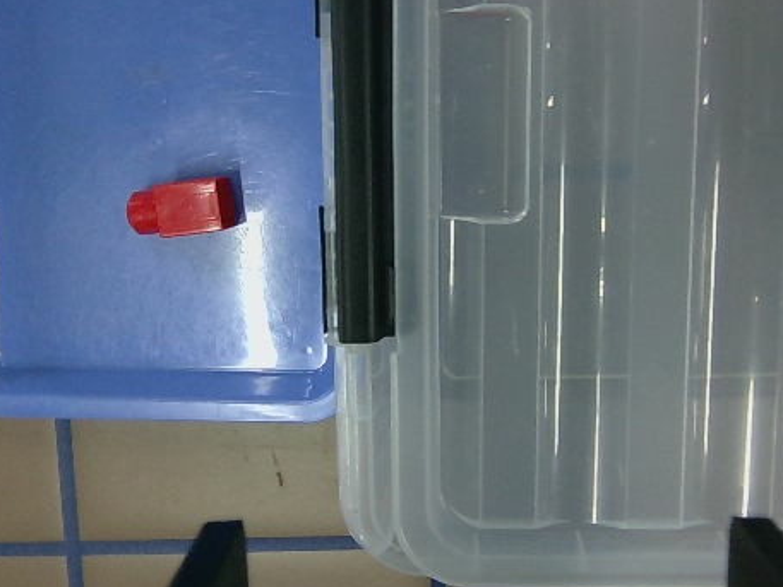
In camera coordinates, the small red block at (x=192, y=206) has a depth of 45.9 cm.
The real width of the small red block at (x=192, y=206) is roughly 3.1 cm.
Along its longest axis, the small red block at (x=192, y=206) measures 6.1 cm.
